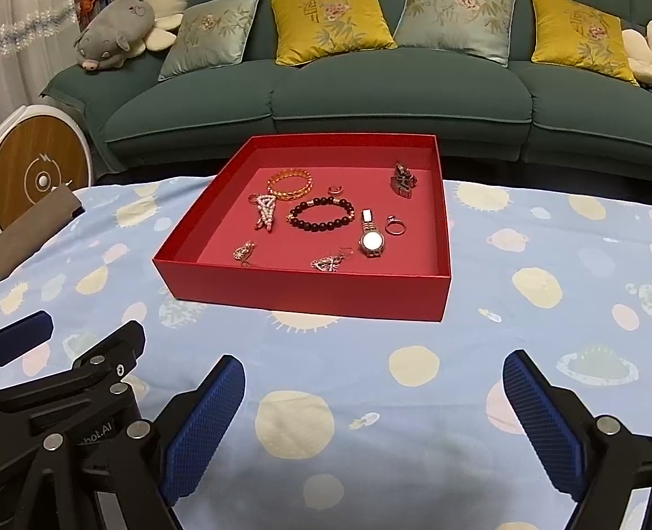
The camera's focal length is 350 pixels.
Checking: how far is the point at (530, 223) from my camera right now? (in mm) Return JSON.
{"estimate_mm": 313}
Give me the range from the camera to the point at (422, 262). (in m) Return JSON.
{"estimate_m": 0.30}
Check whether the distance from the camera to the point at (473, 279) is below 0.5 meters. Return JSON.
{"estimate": true}
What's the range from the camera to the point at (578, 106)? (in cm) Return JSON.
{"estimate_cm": 66}
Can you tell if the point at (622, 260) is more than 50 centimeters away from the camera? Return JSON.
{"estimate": false}
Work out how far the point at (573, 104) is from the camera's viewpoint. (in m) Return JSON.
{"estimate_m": 0.66}
